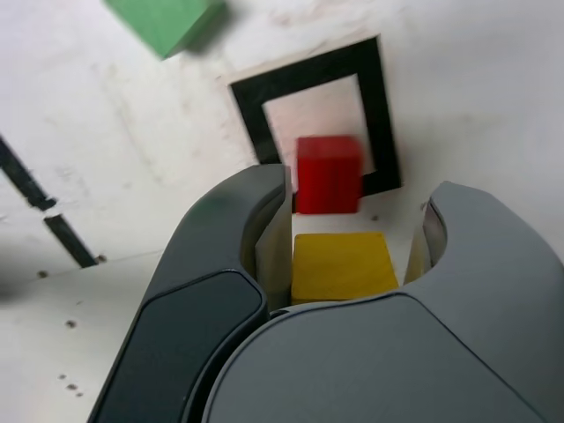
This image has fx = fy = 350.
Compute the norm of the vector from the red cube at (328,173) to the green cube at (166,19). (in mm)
~118 millimetres
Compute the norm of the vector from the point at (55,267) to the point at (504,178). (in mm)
~377 millimetres
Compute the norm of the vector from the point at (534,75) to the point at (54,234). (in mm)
~371 millimetres
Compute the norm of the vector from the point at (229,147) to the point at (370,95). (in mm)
~101 millimetres
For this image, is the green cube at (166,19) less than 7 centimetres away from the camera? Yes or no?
no
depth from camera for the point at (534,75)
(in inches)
~8.3 inches
